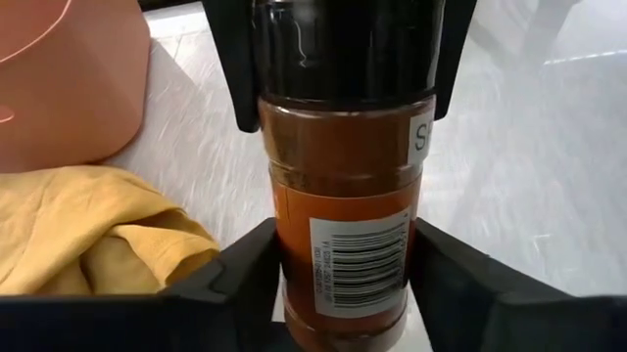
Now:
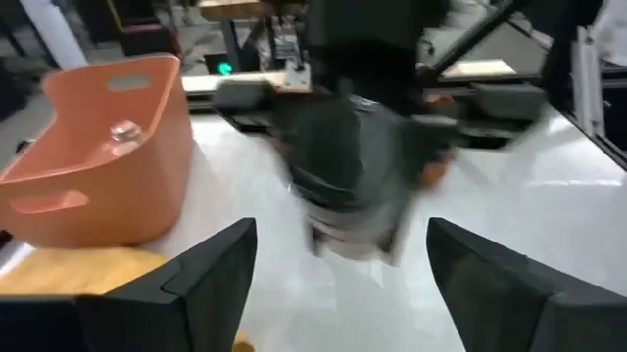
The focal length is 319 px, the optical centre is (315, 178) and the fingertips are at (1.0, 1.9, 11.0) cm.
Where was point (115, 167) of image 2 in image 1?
[25, 62]
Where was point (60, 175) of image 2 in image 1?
out of view
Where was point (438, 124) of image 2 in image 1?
out of view
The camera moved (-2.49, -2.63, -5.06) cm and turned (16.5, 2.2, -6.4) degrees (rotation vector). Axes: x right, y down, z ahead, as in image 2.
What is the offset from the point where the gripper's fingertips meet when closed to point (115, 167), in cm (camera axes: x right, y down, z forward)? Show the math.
Same point in image 1: (25, 62)
Lens distortion: small
With the camera's turn undone = (25, 62) rotated by (-16.5, -2.2, 6.4) degrees = (34, 126)
Disparity in x = 34 - 115 = -81 px
Pixels from centre = 34 - 315 = -281 px
Depth = (focal length * move right - pixels from centre * move ahead) / disparity = (319 * (-2.49) - (-281) * (-5.06)) / (-81) = (-794.31 - 1421.86) / (-81) = -2216.17 / (-81) = 27.4 cm
Right of the camera ≈ -17.5 cm
Down from the camera ≈ -1.0 cm
Offset = (right, down, depth) - fingertips = (-17.5, -1.0, 27.4) - (1.0, 1.9, 11.0) = (-18.5, -2.9, 16.4) cm
Between the fingers? no
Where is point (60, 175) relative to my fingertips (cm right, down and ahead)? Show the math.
Same point in image 1: out of view, so can't triangulate
Estimated depth ≈ 25.5 cm
Right of the camera ≈ -20.8 cm
Down from the camera ≈ -0.3 cm
Offset = (right, down, depth) - fingertips = (-20.8, -0.3, 25.5) - (1.0, 1.9, 11.0) = (-21.8, -2.2, 14.5) cm
Between the fingers? no
